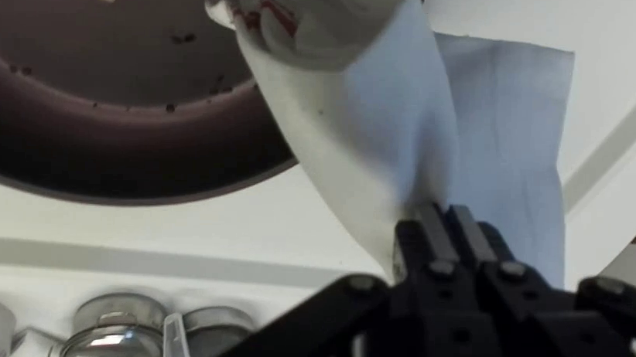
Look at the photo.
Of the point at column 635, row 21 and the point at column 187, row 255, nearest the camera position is the point at column 635, row 21.
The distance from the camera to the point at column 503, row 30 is 406 mm.
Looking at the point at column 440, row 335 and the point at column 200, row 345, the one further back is the point at column 200, row 345.
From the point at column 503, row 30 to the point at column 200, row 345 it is 403 mm.
